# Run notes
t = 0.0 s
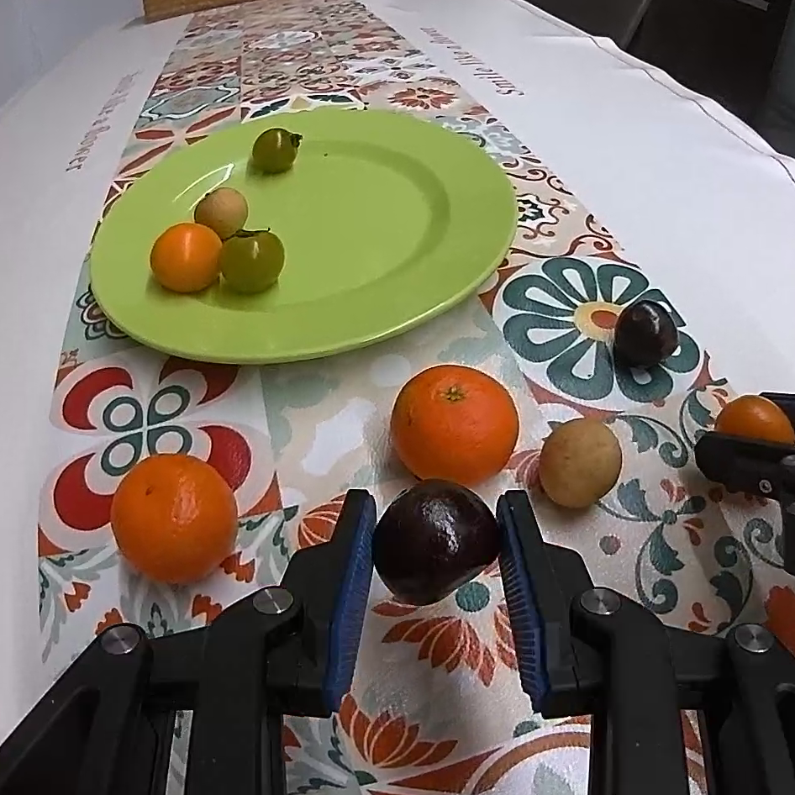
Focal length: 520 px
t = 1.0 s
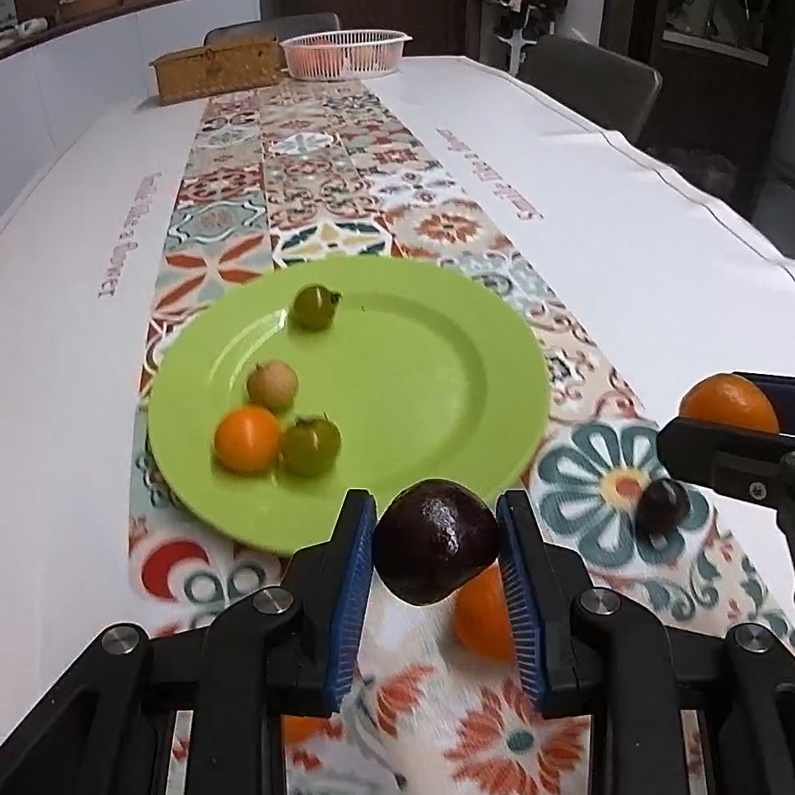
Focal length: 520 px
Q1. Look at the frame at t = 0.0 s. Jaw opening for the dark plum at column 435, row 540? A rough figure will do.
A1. 3 cm

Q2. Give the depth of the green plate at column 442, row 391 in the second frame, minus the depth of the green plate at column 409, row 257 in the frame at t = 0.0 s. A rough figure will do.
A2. 5 cm

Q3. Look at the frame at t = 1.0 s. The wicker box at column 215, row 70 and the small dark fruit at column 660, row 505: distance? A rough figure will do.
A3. 103 cm

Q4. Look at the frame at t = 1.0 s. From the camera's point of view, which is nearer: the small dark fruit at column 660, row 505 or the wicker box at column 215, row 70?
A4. the small dark fruit

